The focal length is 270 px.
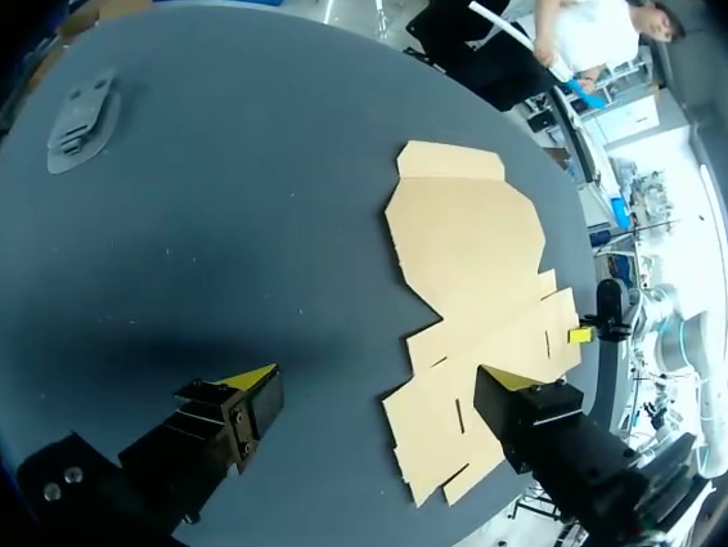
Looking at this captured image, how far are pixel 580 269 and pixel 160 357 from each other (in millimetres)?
741

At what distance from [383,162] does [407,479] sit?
30.2 centimetres

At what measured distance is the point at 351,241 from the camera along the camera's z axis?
0.706 ft

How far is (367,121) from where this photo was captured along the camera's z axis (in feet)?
0.80

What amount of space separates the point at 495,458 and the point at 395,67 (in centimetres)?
53.7

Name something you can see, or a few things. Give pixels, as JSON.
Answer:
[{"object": "phone stand", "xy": [84, 121]}]

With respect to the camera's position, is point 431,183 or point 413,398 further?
point 431,183

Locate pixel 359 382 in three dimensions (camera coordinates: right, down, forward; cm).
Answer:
(-0.4, 8.4, 19.8)

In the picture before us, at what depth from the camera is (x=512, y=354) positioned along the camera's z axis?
29.1 centimetres

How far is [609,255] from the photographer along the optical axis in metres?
2.73

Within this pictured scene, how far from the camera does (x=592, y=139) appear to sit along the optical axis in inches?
39.35

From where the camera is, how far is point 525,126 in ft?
7.78

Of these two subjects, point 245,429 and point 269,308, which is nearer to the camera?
point 245,429

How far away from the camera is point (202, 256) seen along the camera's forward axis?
15.9cm

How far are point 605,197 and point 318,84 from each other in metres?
1.63

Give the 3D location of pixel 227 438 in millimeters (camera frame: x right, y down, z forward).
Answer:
(-40, 47, 60)

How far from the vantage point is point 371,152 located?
24.0 centimetres

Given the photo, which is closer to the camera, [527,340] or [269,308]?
[269,308]
